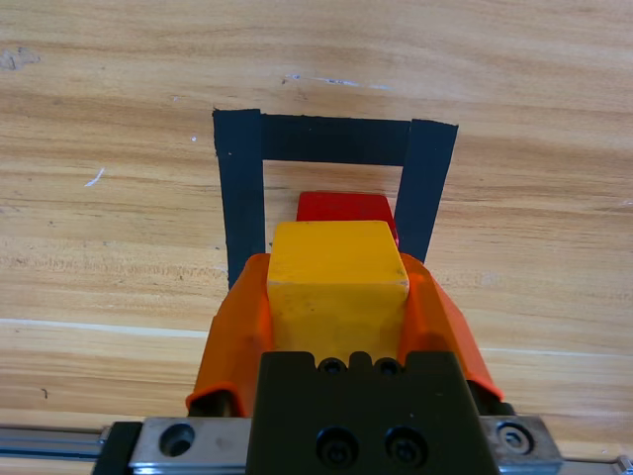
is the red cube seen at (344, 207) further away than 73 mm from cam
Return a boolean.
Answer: true
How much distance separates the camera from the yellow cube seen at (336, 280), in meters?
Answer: It's about 0.116 m away.
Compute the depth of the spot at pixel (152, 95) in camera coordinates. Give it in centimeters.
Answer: Depth: 15.8 cm.
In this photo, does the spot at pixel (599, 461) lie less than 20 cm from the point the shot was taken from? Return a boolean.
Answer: false
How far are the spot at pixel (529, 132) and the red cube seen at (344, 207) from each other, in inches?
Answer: Around 3.3 in, point to point.
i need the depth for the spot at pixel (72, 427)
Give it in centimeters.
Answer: 29.1 cm, roughly.
